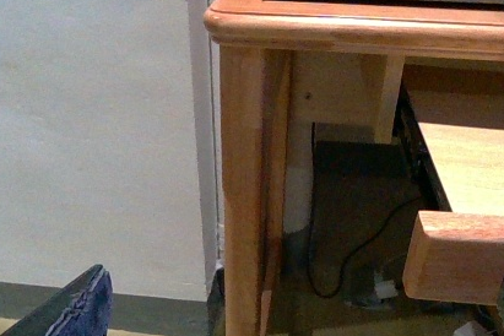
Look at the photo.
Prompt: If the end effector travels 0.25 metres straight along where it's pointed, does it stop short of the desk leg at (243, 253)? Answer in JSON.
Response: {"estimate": true}

